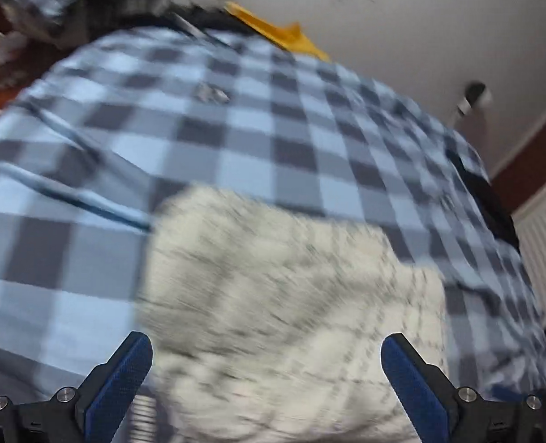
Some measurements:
larger camera distance the surface at x=492, y=256 or the surface at x=128, y=374: the surface at x=492, y=256
the surface at x=139, y=53 camera depth: 19.6 inches
spatial distance the surface at x=164, y=406 to the surface at x=144, y=401: 0.7 inches
viewer distance to the surface at x=164, y=406: 6.7 inches
camera depth of the surface at x=296, y=45: 29.5 inches
distance camera to the surface at x=144, y=401: 6.6 inches
the surface at x=393, y=124 range from camera: 29.6 inches
the surface at x=139, y=53 → the surface at x=128, y=374 length: 26.2 inches
